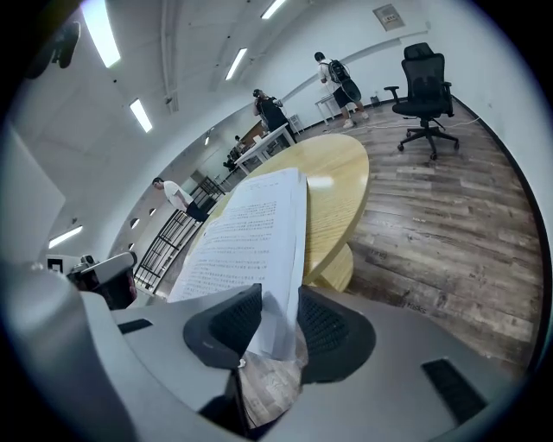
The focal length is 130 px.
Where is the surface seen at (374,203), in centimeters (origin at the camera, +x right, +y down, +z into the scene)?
(75.3, -15.0, 89.6)

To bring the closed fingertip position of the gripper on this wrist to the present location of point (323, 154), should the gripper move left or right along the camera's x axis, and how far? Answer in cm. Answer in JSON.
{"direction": "right", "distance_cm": 9.8}

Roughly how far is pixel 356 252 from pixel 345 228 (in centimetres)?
81.1

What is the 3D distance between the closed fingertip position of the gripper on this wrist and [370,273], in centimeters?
78.9

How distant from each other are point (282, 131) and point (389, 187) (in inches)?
51.98

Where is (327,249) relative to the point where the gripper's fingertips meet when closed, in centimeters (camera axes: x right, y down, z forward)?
(5.1, -2.9, 0.7)

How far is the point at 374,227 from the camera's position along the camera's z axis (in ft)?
2.58

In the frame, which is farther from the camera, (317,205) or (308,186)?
(308,186)

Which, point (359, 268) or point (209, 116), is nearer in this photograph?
point (359, 268)

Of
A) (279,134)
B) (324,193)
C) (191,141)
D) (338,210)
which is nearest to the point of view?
(338,210)

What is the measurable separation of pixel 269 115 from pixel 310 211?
2.96 metres

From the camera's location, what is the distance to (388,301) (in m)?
0.48

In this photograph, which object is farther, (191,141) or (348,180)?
(191,141)

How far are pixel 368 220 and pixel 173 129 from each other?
17.134ft

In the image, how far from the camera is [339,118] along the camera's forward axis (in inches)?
118.51

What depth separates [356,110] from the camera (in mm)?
2721

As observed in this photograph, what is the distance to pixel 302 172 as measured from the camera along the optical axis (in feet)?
0.82

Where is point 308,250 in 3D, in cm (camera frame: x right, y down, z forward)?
(3.0, 2.9, 12.8)

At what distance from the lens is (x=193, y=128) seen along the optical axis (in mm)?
3181

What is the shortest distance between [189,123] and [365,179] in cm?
518.1

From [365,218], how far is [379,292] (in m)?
0.53

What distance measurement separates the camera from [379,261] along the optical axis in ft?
2.10

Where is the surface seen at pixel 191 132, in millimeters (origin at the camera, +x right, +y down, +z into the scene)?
(-2795, -2857, 3197)

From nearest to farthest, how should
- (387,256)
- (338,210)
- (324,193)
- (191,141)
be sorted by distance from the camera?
(338,210), (324,193), (387,256), (191,141)

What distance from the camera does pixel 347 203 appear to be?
132 millimetres

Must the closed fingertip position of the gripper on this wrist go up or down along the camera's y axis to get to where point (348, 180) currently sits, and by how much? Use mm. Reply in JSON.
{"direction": "up", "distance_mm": 106}

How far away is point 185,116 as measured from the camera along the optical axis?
2.91m
